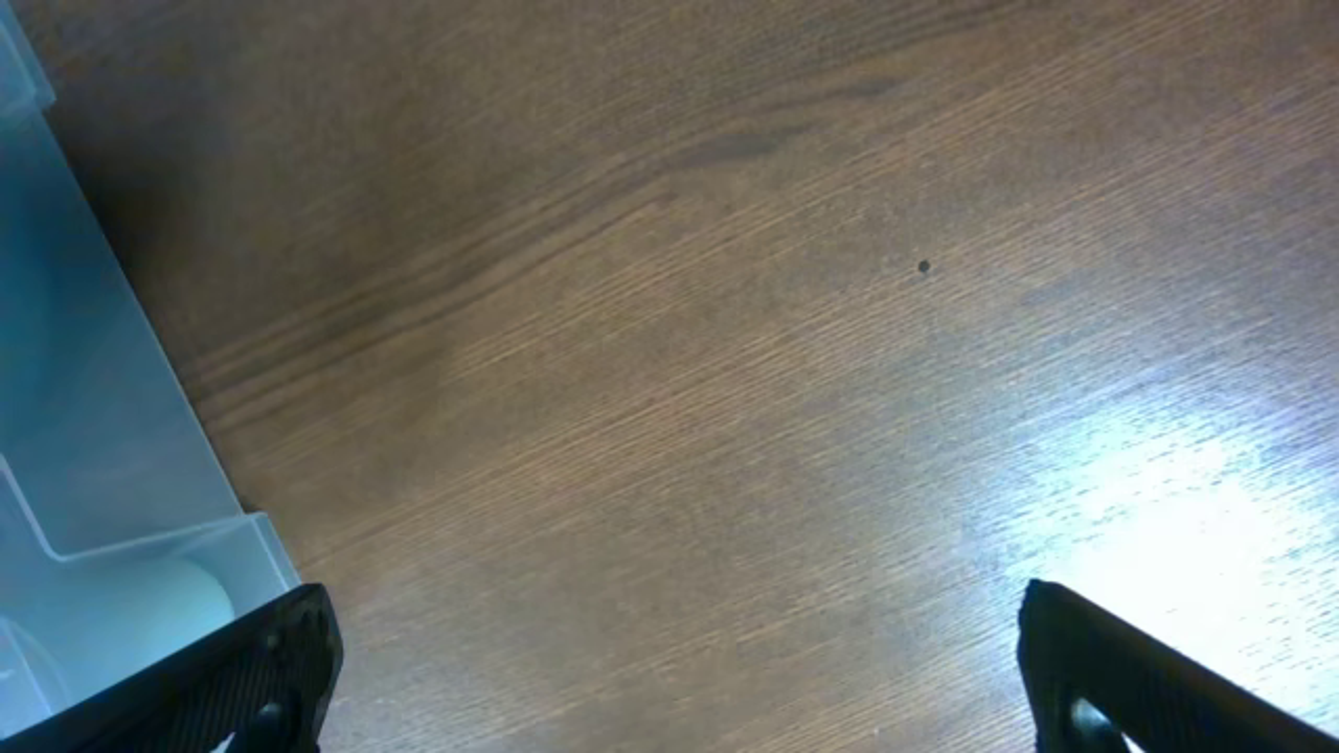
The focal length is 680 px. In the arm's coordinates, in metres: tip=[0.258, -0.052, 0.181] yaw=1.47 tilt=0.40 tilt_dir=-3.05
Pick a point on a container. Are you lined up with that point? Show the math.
Container: pixel (141, 561)
Where the gripper would land: (702, 440)
Offset right in the picture ≈ -0.215 m
Offset up in the picture ≈ -0.043 m
Picture right, in the arm's axes = (cos(yaw), sin(yaw)) = (cos(1.47), sin(1.47)) = (0.101, 0.995)
Picture up, in the arm's axes = (-sin(yaw), cos(yaw)) = (-0.995, 0.101)
Move = offset right · picture right + offset up · picture up = -0.215 · (0.101, 0.995) + (-0.043) · (-0.995, 0.101) = (0.021, -0.218) m
New position = tip + move = (0.258, -0.052) + (0.021, -0.218) = (0.279, -0.270) m
Distance to move = √(0.021² + (-0.218)²) = 0.219 m
Lined up (within 0.02 m)? 0.219 ≥ 0.02, so no
